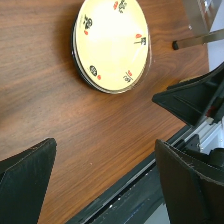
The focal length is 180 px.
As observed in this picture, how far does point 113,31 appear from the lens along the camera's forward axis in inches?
12.22

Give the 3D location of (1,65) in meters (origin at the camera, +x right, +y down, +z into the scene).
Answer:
(-0.136, -0.057, 0.224)

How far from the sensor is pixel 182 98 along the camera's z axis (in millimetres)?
261

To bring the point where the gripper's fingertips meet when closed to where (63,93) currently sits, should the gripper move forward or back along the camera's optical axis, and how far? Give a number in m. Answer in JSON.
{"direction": "forward", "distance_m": 0.130}

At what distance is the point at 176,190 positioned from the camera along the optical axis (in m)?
0.099

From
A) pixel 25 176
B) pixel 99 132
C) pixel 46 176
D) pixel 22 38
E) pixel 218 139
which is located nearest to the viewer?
pixel 25 176

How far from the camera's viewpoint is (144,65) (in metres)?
0.341

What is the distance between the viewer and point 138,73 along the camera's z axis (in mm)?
333

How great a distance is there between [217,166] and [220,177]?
39.7 cm

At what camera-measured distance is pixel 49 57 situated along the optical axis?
0.855ft

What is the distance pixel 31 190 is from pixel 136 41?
300mm

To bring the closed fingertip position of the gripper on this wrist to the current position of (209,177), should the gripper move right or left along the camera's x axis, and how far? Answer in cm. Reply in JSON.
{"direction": "right", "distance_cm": 4.6}

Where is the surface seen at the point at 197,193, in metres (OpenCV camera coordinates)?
(0.036, 0.034, 0.075)

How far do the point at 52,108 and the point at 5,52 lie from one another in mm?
93

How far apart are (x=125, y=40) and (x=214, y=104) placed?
18.3cm

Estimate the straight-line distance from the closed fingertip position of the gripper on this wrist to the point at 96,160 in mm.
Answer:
195

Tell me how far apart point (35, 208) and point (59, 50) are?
0.220 m

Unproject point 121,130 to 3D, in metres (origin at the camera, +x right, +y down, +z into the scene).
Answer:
(0.019, 0.038, 0.364)

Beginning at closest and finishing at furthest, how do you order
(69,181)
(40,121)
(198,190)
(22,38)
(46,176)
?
(198,190) < (46,176) < (22,38) < (40,121) < (69,181)

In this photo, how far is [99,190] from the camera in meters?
0.342

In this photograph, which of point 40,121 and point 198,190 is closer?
point 198,190

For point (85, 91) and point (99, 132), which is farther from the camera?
point (99, 132)

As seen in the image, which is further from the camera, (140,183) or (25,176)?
(140,183)

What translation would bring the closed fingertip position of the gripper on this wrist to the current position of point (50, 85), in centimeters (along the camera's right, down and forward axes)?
(-8.4, -6.4, 11.7)

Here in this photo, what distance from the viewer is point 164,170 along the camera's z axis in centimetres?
12.2

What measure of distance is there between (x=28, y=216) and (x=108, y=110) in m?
0.249

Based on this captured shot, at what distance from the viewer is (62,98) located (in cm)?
27.9
